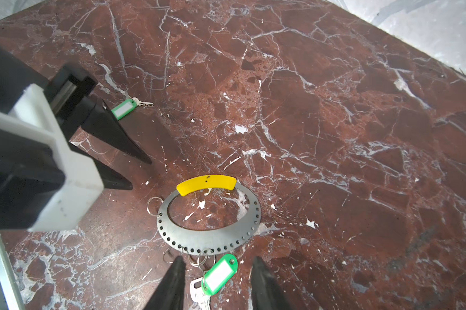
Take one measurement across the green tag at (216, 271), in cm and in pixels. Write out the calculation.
Physical size ≈ 2.1 cm
Endpoints: (212, 267), (226, 281)
Size in pixels = √((226 - 212)² + (281 - 267)²) = 20 px
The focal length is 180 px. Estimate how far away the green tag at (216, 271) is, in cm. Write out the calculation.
Distance from the camera = focal length · physical size / size in pixels = 180 · 2.1 / 20 = 18.9 cm
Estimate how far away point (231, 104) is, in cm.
30.3
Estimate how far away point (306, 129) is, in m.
0.28
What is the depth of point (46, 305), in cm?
20.3
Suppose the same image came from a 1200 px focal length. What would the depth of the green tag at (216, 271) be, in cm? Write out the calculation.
Distance from the camera = focal length · physical size / size in pixels = 1200 · 2.1 / 20 = 126.0 cm
